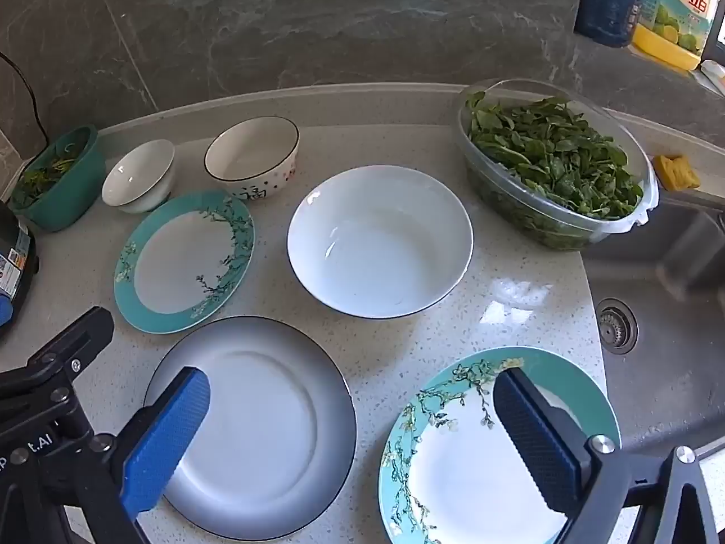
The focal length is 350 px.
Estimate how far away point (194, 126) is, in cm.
46.7
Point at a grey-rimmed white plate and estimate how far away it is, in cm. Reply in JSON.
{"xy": [266, 462], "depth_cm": 24.7}
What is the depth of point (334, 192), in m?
0.331
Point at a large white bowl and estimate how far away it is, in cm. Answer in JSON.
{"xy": [378, 241], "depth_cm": 34.7}
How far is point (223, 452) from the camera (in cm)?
25.2
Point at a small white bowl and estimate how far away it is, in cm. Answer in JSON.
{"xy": [251, 160], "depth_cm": 42.9}
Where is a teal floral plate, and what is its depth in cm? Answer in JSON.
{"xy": [185, 259], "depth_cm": 36.5}
